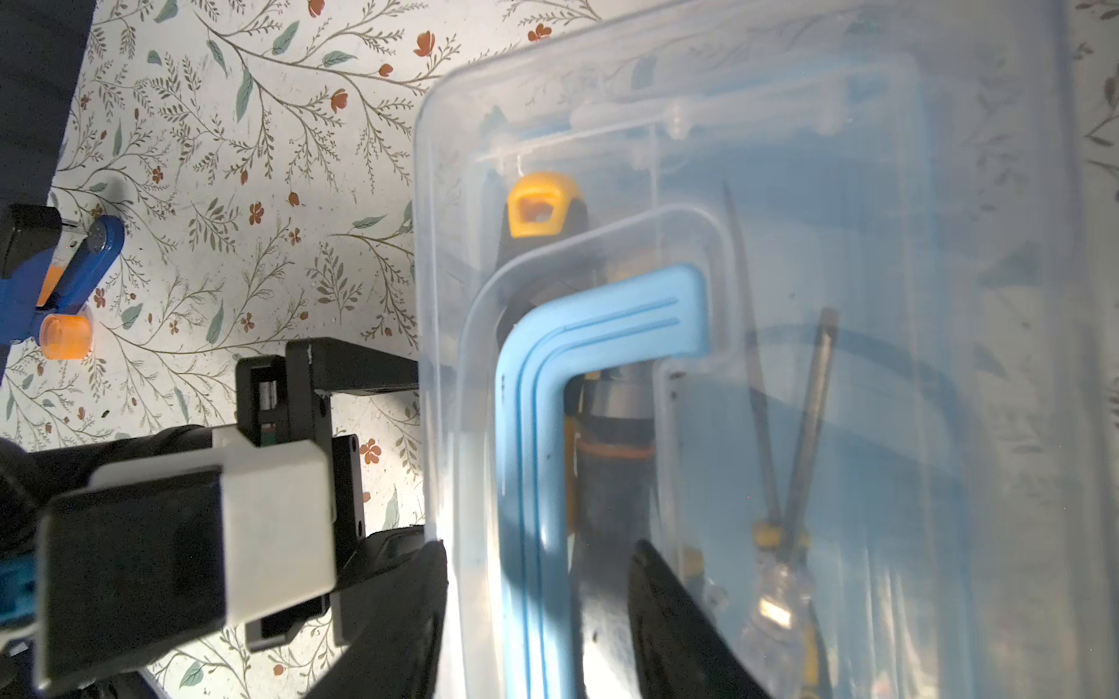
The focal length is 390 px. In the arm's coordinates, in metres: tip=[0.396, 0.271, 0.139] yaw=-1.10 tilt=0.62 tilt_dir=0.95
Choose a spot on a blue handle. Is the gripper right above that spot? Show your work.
Blue handle: at (532, 484)
Spot straight below the gripper: (540, 556)
Gap right in the image: about -0.002 m
Gap up in the image: about 0.017 m
Image right, in the arm's axes = (cos(yaw), sin(yaw)) = (cos(-1.10), sin(-1.10)) = (0.454, -0.891)
Image up, in the arm's axes = (-sin(yaw), cos(yaw)) = (0.891, 0.454)
Move = gap right * image right + gap up * image up = -0.002 * (0.454, -0.891) + 0.017 * (0.891, 0.454) = (0.014, 0.010) m
Goal = tip + move = (0.396, 0.271) + (0.014, 0.010) = (0.410, 0.281) m
Length of the move = sqrt(0.014^2 + 0.010^2) = 0.017 m
Lined up (within 0.02 m)? 0.017 < 0.02, so yes
